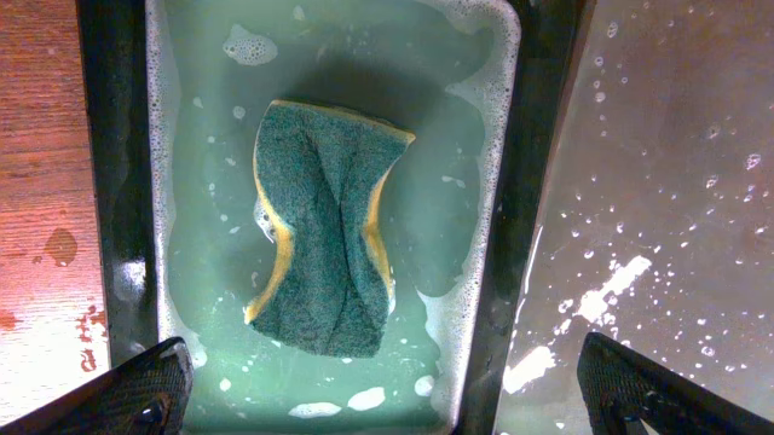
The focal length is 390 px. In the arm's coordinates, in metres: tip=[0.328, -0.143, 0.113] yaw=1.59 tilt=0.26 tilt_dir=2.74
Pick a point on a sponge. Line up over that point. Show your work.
Sponge: pixel (324, 230)
Spot straight below the gripper: (364, 244)
Error right in the picture ≈ -0.018 m
Error up in the picture ≈ 0.008 m
Picture right, in the arm's axes = (cos(yaw), sin(yaw)) = (cos(1.59), sin(1.59)) = (-0.019, 1.000)
Picture up, in the arm's axes = (-sin(yaw), cos(yaw)) = (-1.000, -0.019)
Move = error right × picture right + error up × picture up = -0.018 × (-0.019, 1.000) + 0.008 × (-1.000, -0.019) = (-0.008, -0.018) m
Target = tip + move = (0.328, -0.143) + (-0.008, -0.018) = (0.320, -0.161) m
Distance to move = √((-0.008)² + (-0.018)²) = 0.01970 m
Lined up before the move (within 0.02 m)? 0.01970 < 0.02, so yes
